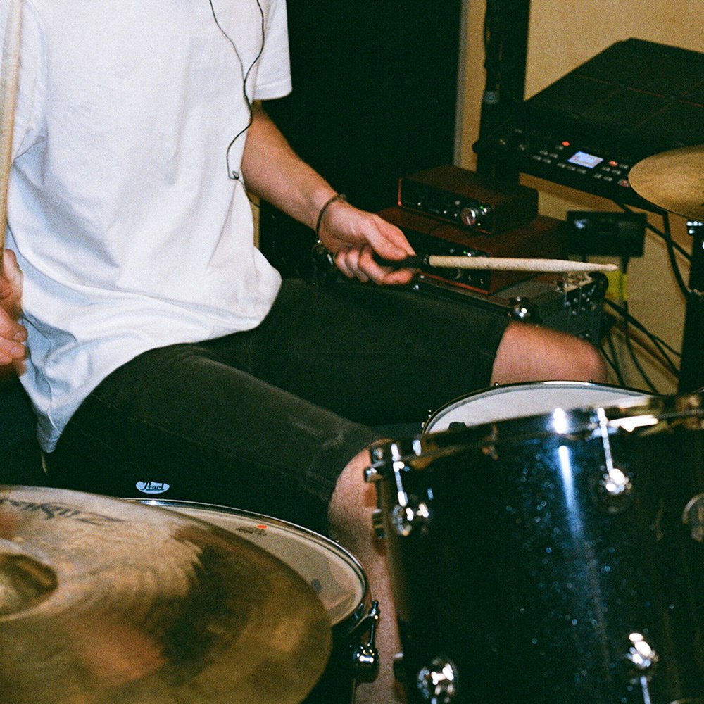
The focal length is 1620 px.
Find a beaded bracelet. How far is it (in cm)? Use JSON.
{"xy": [324, 208], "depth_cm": 233.9}
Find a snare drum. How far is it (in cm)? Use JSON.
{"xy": [524, 403], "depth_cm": 204.3}
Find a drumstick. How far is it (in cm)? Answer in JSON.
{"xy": [495, 262], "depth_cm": 219.7}
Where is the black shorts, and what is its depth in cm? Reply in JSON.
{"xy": [276, 399], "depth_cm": 197.5}
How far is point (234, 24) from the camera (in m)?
2.226
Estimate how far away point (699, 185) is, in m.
2.271
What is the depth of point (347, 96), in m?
3.083
